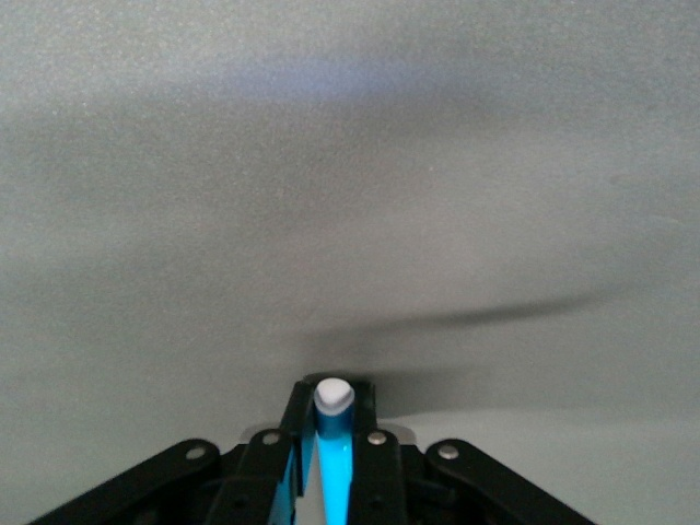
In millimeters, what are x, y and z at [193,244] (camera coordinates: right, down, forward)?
(-47, -6, 124)

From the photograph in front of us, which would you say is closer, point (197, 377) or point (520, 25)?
point (520, 25)

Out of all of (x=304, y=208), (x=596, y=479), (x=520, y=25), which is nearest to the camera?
(x=520, y=25)

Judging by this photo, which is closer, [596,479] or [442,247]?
[442,247]

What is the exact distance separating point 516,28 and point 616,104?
0.100 ft

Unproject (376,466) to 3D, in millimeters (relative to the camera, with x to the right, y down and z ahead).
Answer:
(6, 50, 103)

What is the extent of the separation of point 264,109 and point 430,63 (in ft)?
0.14

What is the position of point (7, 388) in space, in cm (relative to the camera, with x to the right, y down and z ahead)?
(-13.1, 4.7, 15.9)

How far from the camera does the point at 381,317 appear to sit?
0.13 metres

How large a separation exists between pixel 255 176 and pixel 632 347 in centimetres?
12.8

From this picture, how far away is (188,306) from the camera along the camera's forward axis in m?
0.14

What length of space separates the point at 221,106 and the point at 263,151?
0.047 feet

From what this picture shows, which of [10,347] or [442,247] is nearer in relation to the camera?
[442,247]

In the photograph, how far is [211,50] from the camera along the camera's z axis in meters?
0.10

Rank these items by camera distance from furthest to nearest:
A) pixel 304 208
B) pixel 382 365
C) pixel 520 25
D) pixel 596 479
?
pixel 596 479, pixel 382 365, pixel 304 208, pixel 520 25

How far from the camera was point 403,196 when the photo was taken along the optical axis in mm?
113

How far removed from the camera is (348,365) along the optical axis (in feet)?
0.47

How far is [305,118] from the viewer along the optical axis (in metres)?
0.10

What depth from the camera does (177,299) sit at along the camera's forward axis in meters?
0.13

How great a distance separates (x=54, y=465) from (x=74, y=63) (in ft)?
0.56

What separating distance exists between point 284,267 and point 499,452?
11.1 centimetres

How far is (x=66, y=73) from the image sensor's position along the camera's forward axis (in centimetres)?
10.2

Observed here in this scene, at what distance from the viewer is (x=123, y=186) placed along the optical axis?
0.12m
